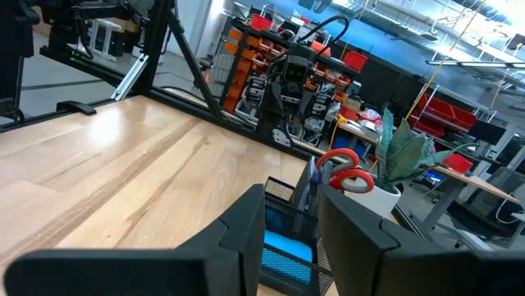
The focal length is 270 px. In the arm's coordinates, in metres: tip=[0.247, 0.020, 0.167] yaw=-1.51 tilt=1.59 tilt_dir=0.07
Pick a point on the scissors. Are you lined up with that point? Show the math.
Scissors: at (334, 175)
Where the gripper would land if lowered vertically: below the image
Gap right in the image ≈ 0.115 m
Gap up in the image ≈ 0.224 m
Image right, in the arm's axes = (cos(yaw), sin(yaw)) = (cos(-1.51), sin(-1.51)) = (0.061, -0.998)
Image up, in the arm's axes = (-sin(yaw), cos(yaw)) = (0.998, 0.061)
Move = gap right × image right + gap up × image up = 0.115 × (0.061, -0.998) + 0.224 × (0.998, 0.061) = (0.231, -0.101) m
New position = tip + move = (0.247, 0.020) + (0.231, -0.101) = (0.478, -0.081) m
Distance to move = √(0.231² + (-0.101)²) = 0.252 m
Lined up (within 0.02 m)? 0.252 ≥ 0.02, so no
